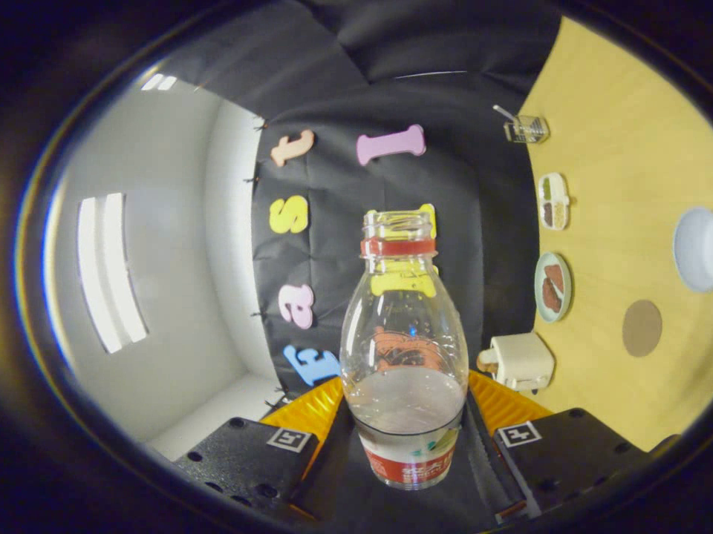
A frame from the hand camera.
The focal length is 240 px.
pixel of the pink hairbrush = no pink hairbrush in this image
